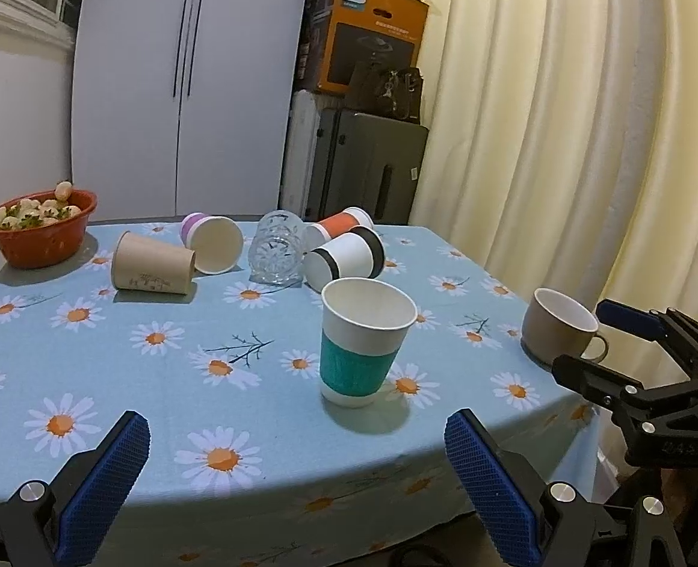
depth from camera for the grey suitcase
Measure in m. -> 1.356 m
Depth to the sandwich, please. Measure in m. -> Not found
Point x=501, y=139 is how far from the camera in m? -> 1.136 m
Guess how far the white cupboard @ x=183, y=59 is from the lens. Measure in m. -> 1.284 m
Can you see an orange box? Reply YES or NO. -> YES
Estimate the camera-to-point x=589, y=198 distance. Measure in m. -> 0.829 m
